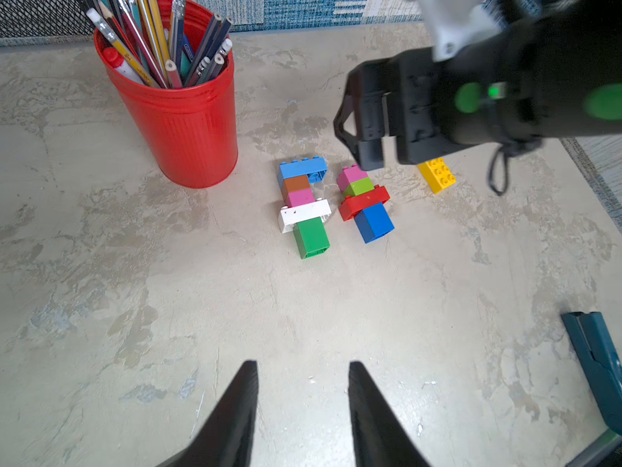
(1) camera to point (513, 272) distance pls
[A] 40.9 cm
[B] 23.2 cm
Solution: [A] 40.9 cm
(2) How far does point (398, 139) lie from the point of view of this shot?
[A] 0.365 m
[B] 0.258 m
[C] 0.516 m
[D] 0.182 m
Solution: [D] 0.182 m
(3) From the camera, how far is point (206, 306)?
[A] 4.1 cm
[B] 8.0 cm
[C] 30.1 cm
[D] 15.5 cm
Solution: [C] 30.1 cm
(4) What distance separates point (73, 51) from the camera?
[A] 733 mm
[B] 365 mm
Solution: [B] 365 mm
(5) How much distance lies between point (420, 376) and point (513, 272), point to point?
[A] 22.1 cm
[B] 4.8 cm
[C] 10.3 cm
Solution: [A] 22.1 cm
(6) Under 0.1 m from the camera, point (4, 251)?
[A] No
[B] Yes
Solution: [A] No
